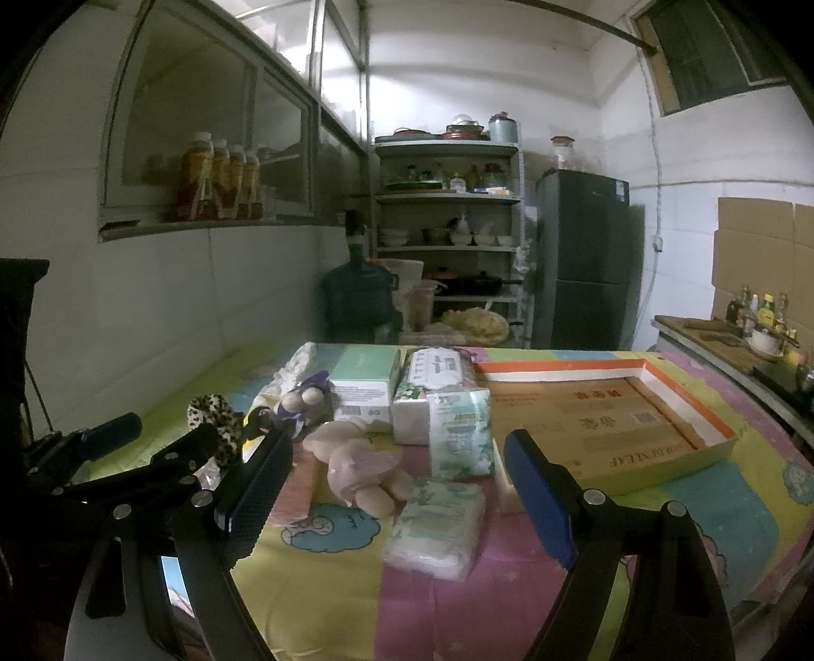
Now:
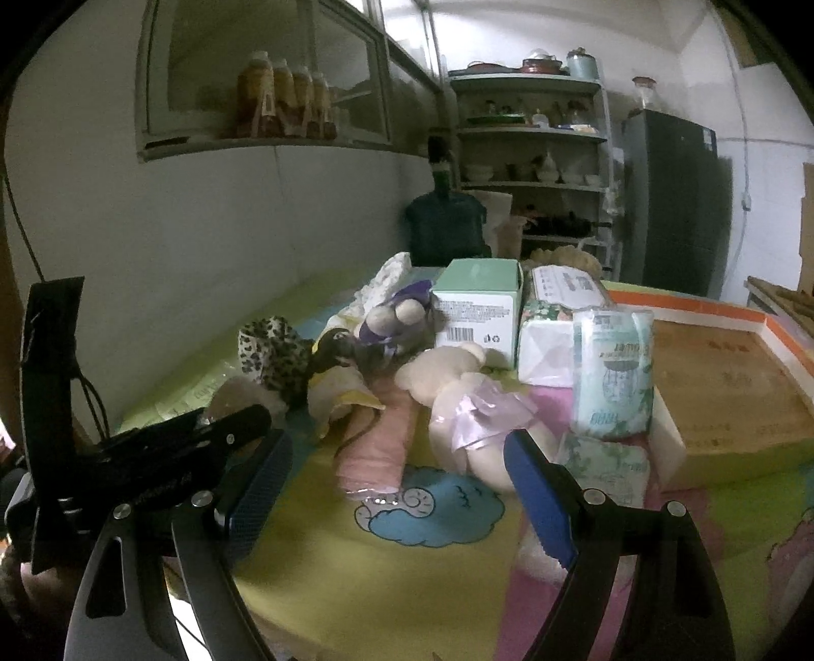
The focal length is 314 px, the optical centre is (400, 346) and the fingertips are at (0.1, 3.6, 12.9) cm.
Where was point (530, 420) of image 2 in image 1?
[390, 470]
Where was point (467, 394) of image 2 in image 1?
[350, 454]
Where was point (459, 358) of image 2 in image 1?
[346, 429]
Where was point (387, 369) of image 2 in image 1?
[298, 436]
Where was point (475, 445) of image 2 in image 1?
[354, 487]
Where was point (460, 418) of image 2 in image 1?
[345, 470]
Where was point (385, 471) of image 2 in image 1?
[299, 506]
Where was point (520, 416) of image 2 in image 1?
[384, 468]
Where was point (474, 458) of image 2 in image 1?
[358, 496]
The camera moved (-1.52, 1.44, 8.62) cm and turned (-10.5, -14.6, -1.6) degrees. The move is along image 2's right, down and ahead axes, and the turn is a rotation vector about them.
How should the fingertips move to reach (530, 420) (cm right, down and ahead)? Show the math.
Match in image 1: (390, 470)
Lens distortion: too large to triangulate
Depth: about 14.2 cm
Right of the camera: about 6.4 cm
Down from the camera: about 3.6 cm
From the fingertips = (right, down, depth) - fingertips = (6.4, 3.6, 14.2) - (0.1, 3.6, 12.9) = (6.3, 0.0, 1.3) cm
Would closing now pinch that exact spot? no
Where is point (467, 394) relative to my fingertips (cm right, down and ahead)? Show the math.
Match in image 1: (350, 454)
Lens distortion: too large to triangulate
Depth: about 16.1 cm
Right of the camera = (x - centre x) * depth / focal length = (467 - 400) * 16.1 / 314 = 3.4 cm
Down from the camera = (y - centre y) * depth / focal length = (394 - 346) * 16.1 / 314 = 2.5 cm
From the fingertips = (right, down, depth) - fingertips = (3.4, 2.5, 16.1) - (0.1, 3.6, 12.9) = (3.3, -1.1, 3.2) cm
Would closing now pinch that exact spot? no
